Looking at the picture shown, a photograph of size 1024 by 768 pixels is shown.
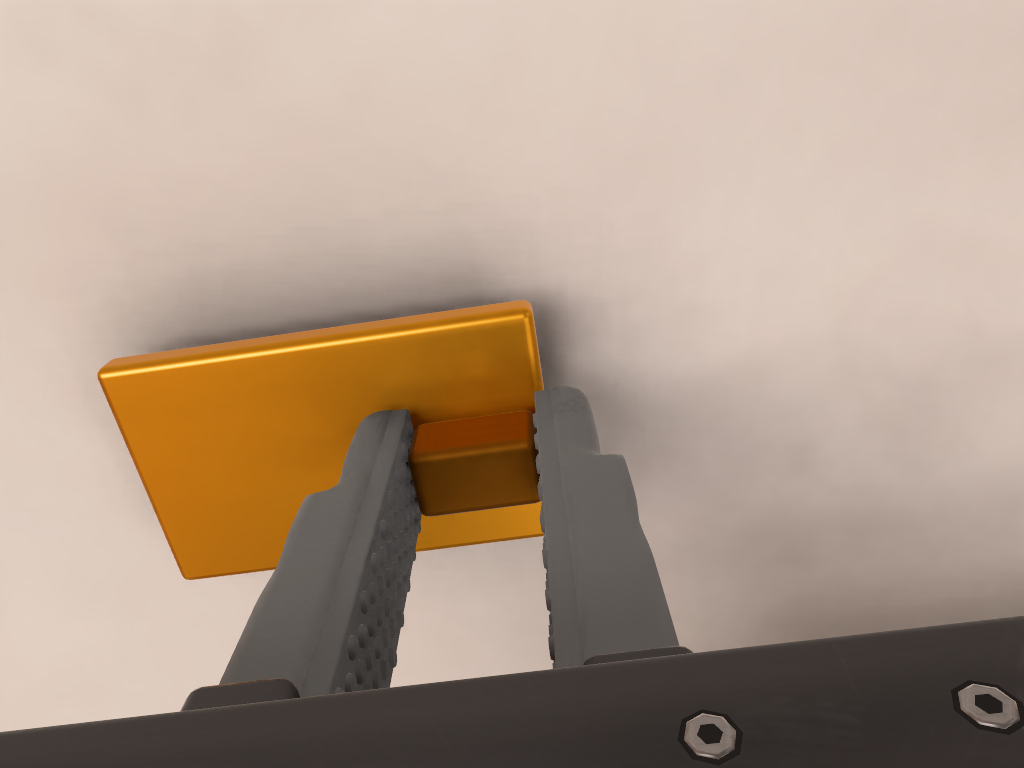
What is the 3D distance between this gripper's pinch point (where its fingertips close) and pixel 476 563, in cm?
5.1

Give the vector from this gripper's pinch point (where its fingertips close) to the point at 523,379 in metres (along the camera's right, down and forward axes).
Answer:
(0.009, -0.013, -0.005)

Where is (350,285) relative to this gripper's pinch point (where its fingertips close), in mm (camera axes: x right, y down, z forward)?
(-28, -33, 5)

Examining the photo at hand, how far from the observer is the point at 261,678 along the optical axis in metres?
0.085

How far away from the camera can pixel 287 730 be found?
62 mm

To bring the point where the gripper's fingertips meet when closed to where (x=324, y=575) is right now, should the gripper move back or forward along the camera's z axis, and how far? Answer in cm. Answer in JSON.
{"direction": "back", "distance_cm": 5.2}

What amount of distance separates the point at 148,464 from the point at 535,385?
0.085m

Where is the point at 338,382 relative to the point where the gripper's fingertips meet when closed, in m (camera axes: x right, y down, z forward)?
(-0.028, -0.012, -0.005)

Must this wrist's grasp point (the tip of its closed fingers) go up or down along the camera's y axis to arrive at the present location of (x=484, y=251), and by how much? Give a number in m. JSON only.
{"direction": "up", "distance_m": 0.040}

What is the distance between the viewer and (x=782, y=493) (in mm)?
180

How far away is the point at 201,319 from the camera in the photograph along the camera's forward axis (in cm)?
16.0

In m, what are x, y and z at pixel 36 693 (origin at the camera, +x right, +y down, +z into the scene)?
(-0.137, 0.089, 0.207)

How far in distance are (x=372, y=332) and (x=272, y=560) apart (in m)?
0.062

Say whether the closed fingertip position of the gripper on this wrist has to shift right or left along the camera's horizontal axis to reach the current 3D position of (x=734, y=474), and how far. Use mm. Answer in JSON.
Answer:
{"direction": "right", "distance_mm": 62}

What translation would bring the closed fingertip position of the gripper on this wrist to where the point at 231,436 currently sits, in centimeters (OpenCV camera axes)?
(-5.2, -0.1, 0.0)

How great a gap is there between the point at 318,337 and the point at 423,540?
52 millimetres

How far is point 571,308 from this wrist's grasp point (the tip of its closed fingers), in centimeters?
3.6

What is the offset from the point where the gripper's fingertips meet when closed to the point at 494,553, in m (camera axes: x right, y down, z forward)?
(0.002, 0.032, 0.035)

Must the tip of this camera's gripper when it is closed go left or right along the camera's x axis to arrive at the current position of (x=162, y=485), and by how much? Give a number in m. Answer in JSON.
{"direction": "left", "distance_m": 0.069}

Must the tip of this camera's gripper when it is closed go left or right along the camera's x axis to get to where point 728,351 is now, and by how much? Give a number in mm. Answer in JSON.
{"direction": "right", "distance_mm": 56}
